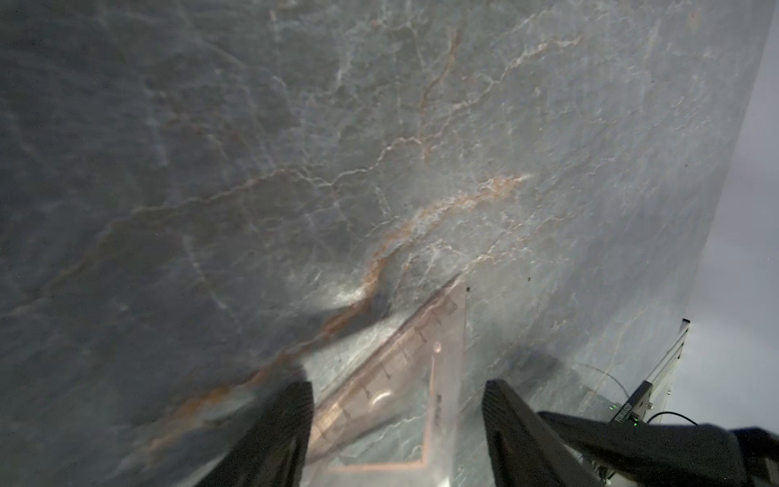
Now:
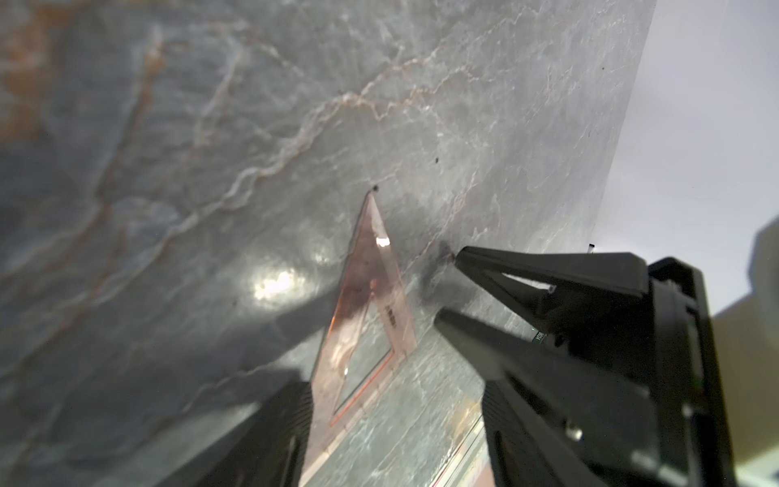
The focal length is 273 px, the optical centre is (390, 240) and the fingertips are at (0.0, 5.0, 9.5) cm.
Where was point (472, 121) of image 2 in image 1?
[556, 247]
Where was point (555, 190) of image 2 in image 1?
[634, 278]
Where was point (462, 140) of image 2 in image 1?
[548, 261]
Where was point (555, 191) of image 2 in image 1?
[635, 279]
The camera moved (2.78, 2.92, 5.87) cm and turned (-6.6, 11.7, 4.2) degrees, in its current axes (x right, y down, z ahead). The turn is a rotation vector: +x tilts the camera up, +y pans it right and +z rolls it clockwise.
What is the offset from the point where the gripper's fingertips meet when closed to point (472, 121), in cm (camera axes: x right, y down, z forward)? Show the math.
In image 1: (556, 247)
Lens distortion: small, but non-square pixels can throw off triangulation
Depth by eye ~ 12.9 cm
Right of the camera ~ 3.8 cm
Down from the camera ~ -5.2 cm
From the fingertips = (right, down, depth) - fingertips = (3.8, -5.2, 12.9) - (0.0, 5.0, 9.5) = (3.8, -10.2, 3.4) cm
Between the fingers? no
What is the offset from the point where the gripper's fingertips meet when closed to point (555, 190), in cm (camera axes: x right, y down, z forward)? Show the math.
In image 1: (634, 278)
Lens distortion: small, but non-square pixels can throw off triangulation
Depth by eye ~ 25.4 cm
Right of the camera ~ 15.3 cm
Down from the camera ~ -4.4 cm
From the fingertips = (right, down, depth) - fingertips = (15.3, -4.4, 25.4) - (0.0, 5.0, 9.5) = (15.3, -9.4, 15.9) cm
Between the fingers? no
